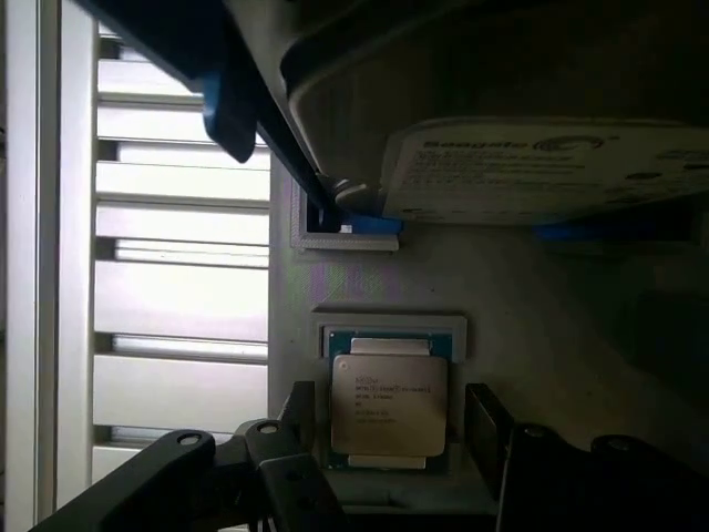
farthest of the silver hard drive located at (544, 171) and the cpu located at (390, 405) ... The cpu.
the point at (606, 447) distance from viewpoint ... 9.5 centimetres.
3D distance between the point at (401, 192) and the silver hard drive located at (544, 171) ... 3.1 centimetres.
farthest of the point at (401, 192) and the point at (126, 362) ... The point at (126, 362).
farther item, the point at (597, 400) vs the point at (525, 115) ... The point at (597, 400).
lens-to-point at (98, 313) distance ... 18.0 centimetres.
